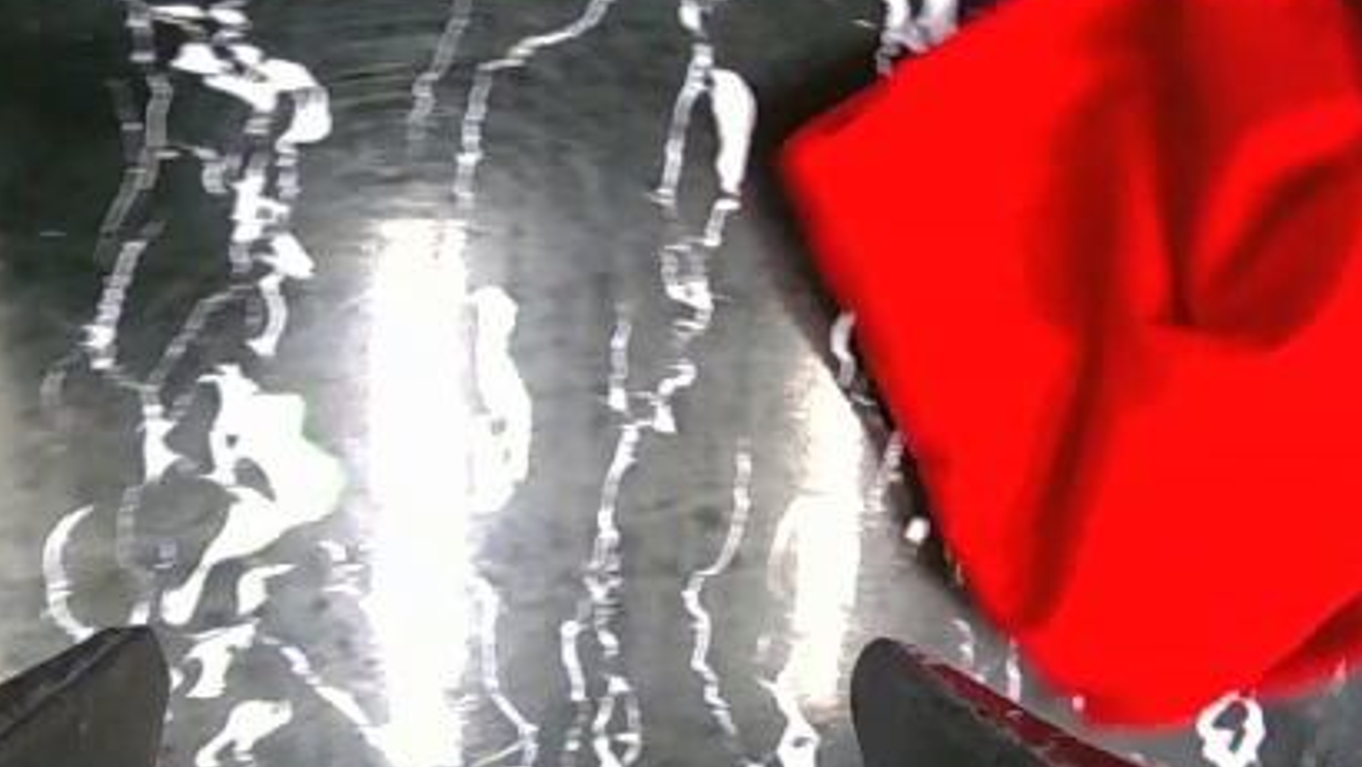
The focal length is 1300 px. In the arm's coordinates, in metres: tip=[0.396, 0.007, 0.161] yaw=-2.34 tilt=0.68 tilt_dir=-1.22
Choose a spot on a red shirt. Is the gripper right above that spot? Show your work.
Red shirt: pixel (1217, 320)
Going straight down, the gripper lands at: (287, 411)
Gap right in the picture ≈ 0.196 m
Gap up in the picture ≈ 0.022 m
Picture right, in the arm's axes = (cos(yaw), sin(yaw)) = (cos(-2.34), sin(-2.34)) = (-0.696, -0.718)
Picture up, in the arm's axes = (-sin(yaw), cos(yaw)) = (0.718, -0.696)
Move = gap right · picture right + gap up · picture up = 0.196 · (-0.696, -0.718) + 0.022 · (0.718, -0.696) = (-0.121, -0.156) m
Goal = tip + move = (0.396, 0.007) + (-0.121, -0.156) = (0.275, -0.149) m
Length of the move = √((-0.121)² + (-0.156)²) = 0.197 m
Lined up (within 0.02 m)? 0.197 ≥ 0.02, so no
